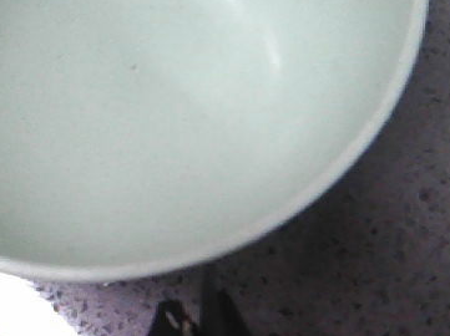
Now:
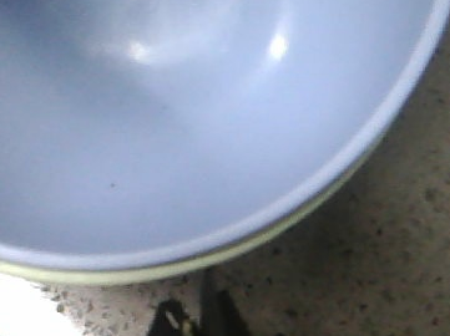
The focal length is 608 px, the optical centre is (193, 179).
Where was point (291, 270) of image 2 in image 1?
[285, 270]
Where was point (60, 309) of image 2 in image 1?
[55, 308]
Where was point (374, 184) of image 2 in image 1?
[369, 184]
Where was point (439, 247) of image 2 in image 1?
[434, 246]
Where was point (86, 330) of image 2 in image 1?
[81, 329]
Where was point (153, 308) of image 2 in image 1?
[149, 307]
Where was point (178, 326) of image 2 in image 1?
on the gripper
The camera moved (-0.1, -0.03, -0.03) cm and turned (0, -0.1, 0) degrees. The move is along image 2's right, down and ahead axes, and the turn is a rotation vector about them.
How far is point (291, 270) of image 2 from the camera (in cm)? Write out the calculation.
Same point in image 1: (285, 270)
Lens distortion: small
Without the rotation = (285, 270) rotated by (0, 0.1, 0) degrees = (286, 270)
Parallax in x = 286 - 291 = -5 px, too small to triangulate
Depth ≈ 15.9 cm
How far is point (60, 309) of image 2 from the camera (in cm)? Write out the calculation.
Same point in image 1: (55, 308)
Lens distortion: small
Without the rotation = (55, 308) rotated by (0, 0.1, 0) degrees = (56, 308)
Parallax in x = 56 - 60 = -4 px, too small to triangulate
Depth ≈ 16.0 cm
